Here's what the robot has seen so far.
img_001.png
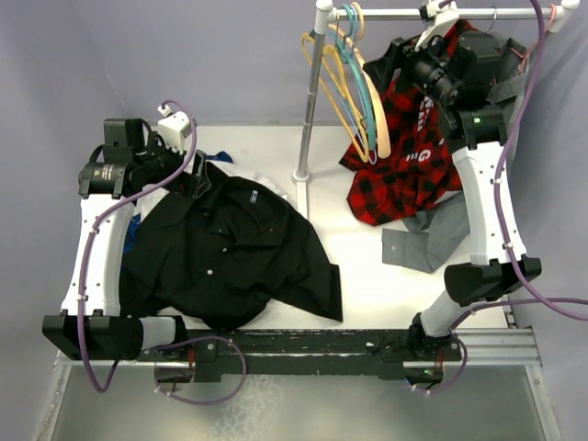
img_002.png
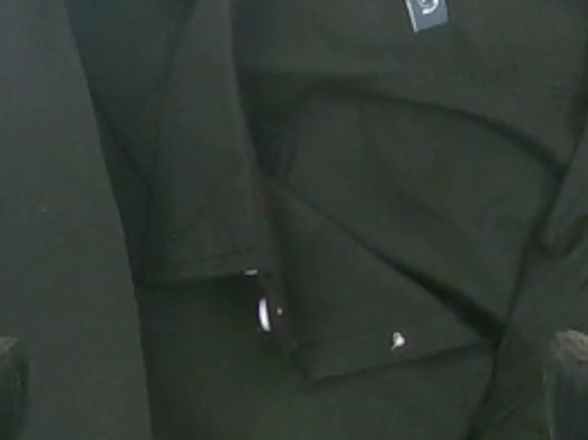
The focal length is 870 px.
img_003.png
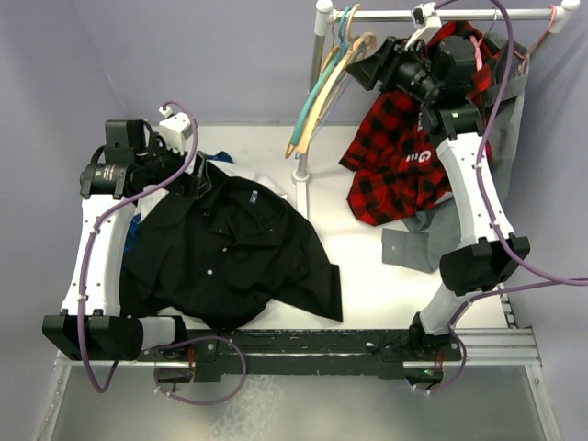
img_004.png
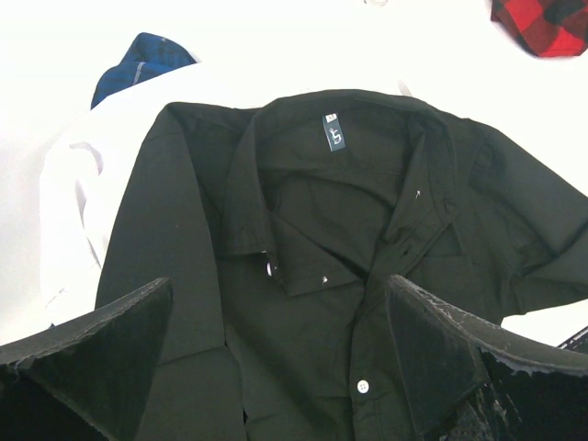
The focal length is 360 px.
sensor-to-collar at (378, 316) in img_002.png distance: 13.0 in.
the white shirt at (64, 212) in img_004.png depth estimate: 12.5 in.
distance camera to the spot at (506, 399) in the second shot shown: 13.7 in.
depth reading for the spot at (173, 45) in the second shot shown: 12.4 in.
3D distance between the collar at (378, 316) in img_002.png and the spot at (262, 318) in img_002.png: 2.1 in.
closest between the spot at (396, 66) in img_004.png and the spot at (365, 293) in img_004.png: The spot at (365, 293) in img_004.png.
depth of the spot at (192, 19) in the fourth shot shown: 16.7 in.
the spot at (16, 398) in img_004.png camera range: 2.5 in.
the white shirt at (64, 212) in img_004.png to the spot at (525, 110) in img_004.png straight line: 20.9 in.
